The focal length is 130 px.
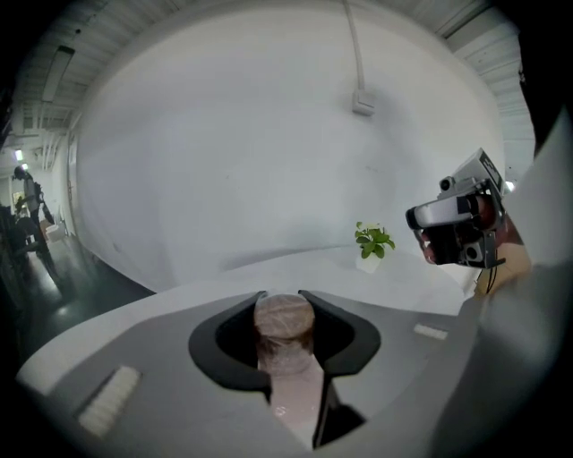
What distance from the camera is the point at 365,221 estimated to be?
0.548 m

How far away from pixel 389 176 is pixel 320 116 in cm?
38.8

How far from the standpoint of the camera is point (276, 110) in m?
0.445

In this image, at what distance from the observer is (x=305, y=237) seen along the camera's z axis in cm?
58.6

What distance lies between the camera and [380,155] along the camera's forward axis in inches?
18.33

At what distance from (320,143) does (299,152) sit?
0.094 meters

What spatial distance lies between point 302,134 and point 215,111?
1.336ft

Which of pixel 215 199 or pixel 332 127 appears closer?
pixel 332 127

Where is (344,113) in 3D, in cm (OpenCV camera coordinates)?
(23.9, -46.7, 42.9)

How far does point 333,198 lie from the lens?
0.533m

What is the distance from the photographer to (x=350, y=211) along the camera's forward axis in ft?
1.779

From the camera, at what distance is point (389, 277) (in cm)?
33.4

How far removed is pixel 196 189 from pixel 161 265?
0.650 m

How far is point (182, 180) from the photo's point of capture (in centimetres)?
55.0

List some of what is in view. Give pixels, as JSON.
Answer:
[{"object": "small bottle", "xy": [283, 336]}]

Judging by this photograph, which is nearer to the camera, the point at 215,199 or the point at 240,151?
the point at 240,151

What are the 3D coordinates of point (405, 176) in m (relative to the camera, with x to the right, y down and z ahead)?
(0.546, -0.232, 0.477)
